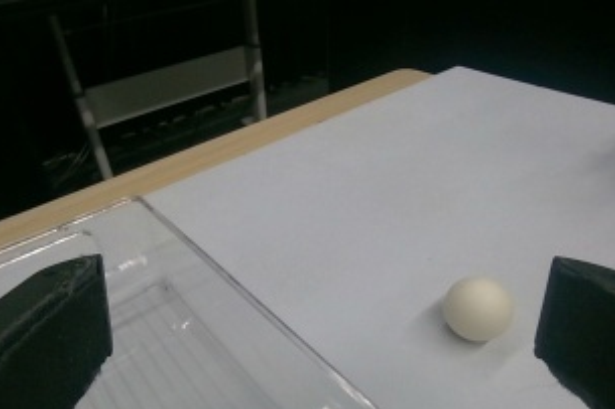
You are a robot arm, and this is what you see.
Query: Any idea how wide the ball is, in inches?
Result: 1.5 inches
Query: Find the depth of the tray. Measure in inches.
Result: 11.1 inches
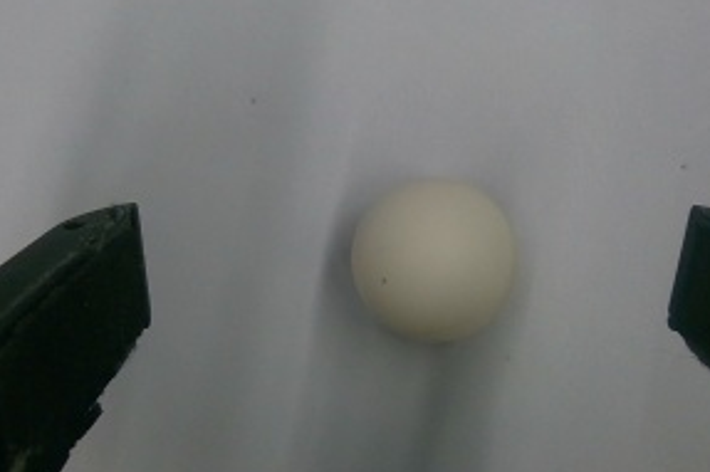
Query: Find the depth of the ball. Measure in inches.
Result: 4.7 inches
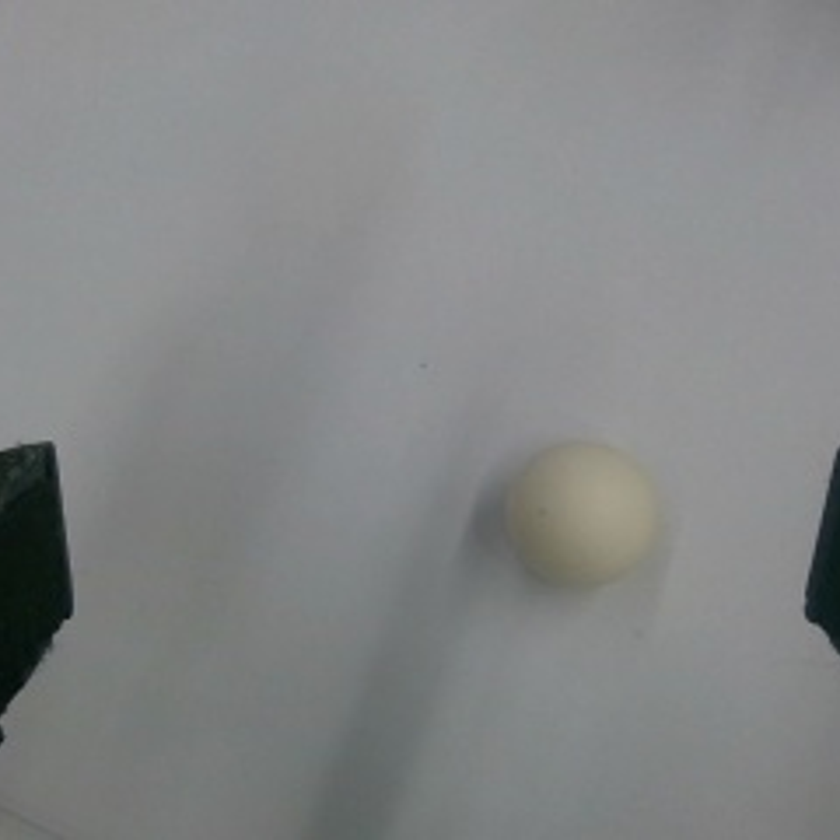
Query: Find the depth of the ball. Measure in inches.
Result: 7.7 inches
